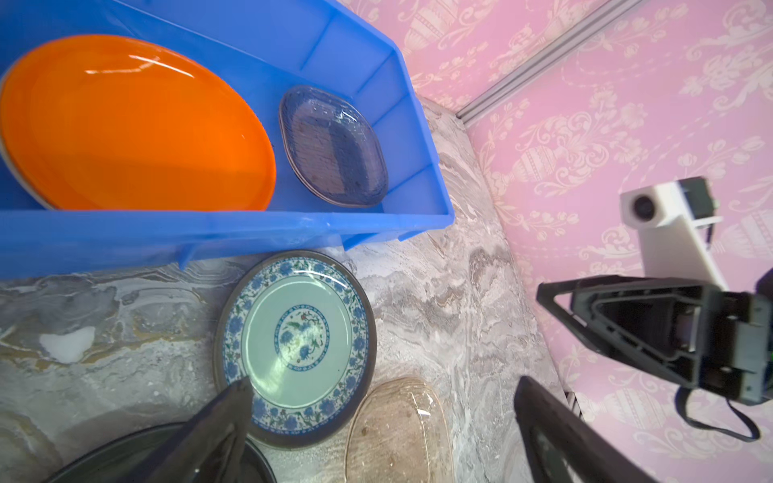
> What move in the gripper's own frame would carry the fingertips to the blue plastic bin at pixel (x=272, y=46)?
Left by 4.9 inches / up by 5.1 inches / forward by 11.7 inches
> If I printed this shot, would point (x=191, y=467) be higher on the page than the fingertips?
No
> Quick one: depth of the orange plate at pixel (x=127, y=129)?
Roughly 7.5 inches
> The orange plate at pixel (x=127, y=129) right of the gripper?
No
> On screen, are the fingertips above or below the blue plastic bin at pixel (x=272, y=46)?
Below
